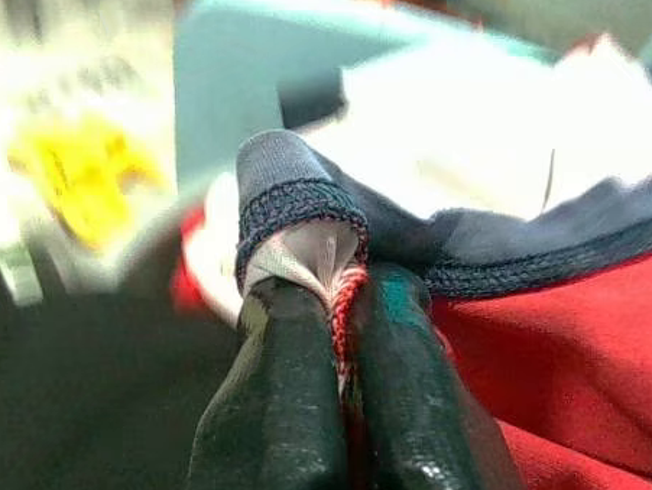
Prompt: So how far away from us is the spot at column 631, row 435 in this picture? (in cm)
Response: The camera is 10.8 centimeters from the spot at column 631, row 435.

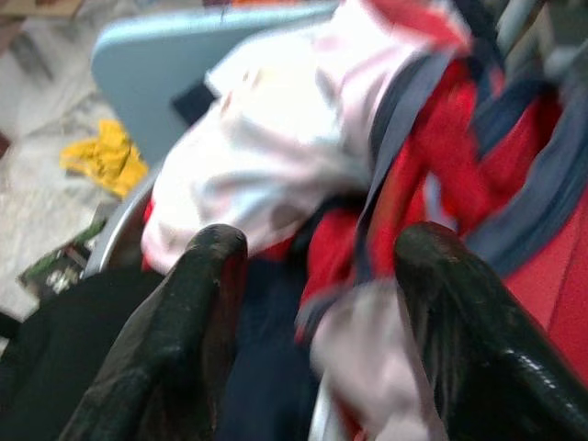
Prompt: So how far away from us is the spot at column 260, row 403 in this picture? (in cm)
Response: The camera is 18.2 centimeters from the spot at column 260, row 403.

